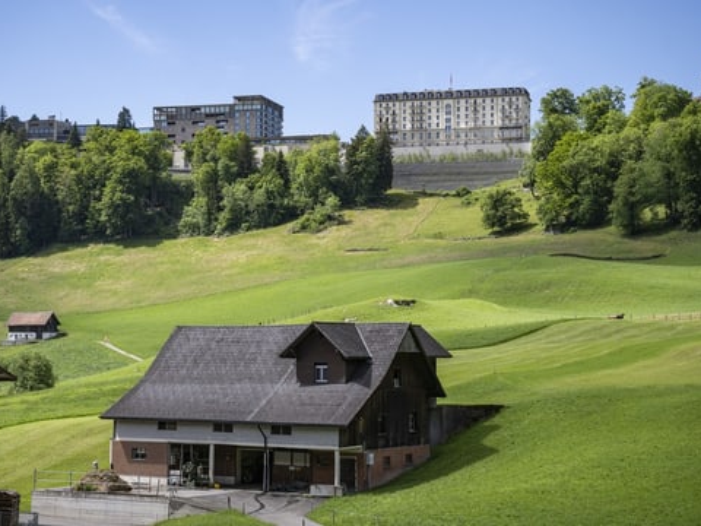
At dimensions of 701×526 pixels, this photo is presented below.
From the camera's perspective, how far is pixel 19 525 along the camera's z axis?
39.7 metres

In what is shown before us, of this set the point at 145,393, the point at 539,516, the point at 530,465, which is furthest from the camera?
the point at 145,393

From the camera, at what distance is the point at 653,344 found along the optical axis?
60084mm

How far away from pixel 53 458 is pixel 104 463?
3.00 m

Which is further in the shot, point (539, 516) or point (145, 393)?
point (145, 393)

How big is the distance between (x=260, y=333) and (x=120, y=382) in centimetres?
2626

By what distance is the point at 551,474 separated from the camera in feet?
131

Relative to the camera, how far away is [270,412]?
155 ft

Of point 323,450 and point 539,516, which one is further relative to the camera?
point 323,450

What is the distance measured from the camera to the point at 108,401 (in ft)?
221

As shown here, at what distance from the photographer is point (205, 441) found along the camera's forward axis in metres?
48.3

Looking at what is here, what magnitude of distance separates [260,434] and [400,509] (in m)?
9.93

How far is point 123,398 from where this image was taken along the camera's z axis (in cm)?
5099

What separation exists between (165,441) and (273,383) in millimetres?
5376

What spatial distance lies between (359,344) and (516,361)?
16.1 m

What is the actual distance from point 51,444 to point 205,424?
1064 centimetres

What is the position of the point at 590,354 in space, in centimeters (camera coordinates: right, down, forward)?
(1291, 491, 6094)

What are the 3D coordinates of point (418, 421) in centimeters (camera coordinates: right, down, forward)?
(304, 711, 5063)

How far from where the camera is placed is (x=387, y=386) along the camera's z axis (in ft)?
162

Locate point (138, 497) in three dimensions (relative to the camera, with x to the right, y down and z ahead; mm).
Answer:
(-8135, 8976, 42919)

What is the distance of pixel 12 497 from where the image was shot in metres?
38.4

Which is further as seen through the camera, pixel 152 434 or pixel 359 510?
pixel 152 434

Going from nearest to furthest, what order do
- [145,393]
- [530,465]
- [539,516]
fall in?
1. [539,516]
2. [530,465]
3. [145,393]
